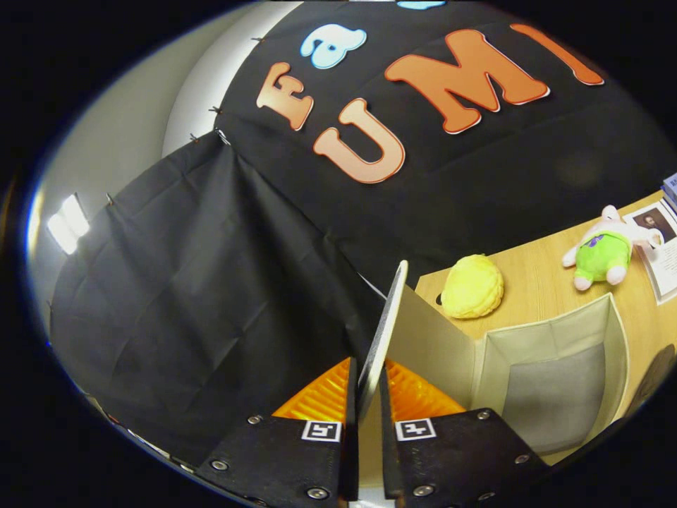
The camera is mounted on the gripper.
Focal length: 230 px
Compared with the spot at (313, 279), is the wooden table at (537, 288) farther from the camera? (Y/N)

N

How far off is the yellow plush toy at (472, 286) from whoever took this picture? [cm]

44.5 cm

If I'm looking through this camera, how far away is the spot at (340, 271)? [cm]

102.3 cm

Which is the closer of the two, the spot at (361, 300) or the spot at (331, 395)?

the spot at (331, 395)

